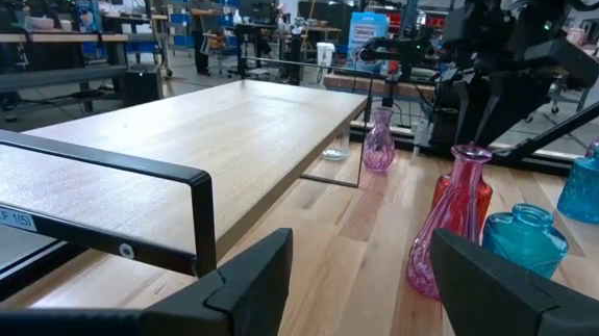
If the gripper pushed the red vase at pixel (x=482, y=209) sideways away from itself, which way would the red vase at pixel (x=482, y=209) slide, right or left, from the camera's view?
right
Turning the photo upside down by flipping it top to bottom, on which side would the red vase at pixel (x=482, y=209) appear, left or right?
right
